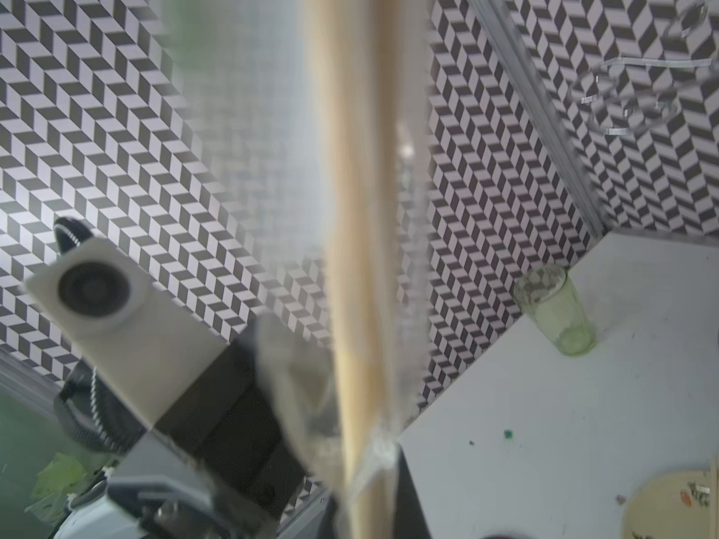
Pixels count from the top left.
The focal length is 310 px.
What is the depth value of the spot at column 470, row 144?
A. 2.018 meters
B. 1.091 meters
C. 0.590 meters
C.

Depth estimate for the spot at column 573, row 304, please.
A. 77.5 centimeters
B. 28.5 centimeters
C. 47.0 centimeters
C.

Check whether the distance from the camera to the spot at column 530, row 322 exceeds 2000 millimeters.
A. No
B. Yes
A.

